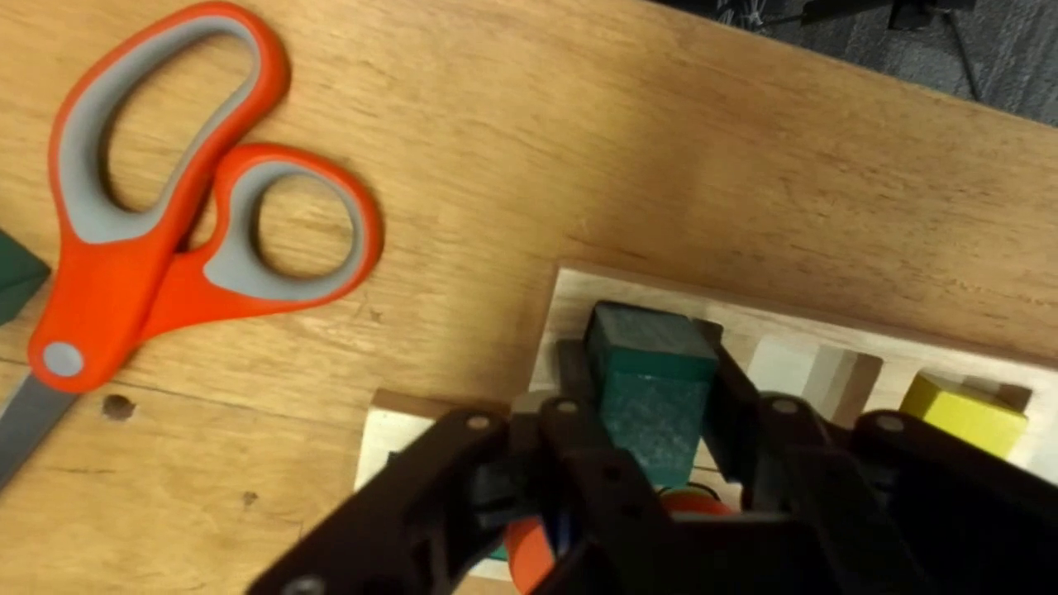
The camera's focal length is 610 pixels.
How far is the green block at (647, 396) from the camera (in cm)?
15.0
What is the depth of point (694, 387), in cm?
14.7
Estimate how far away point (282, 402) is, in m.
0.18
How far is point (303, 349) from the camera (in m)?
0.18
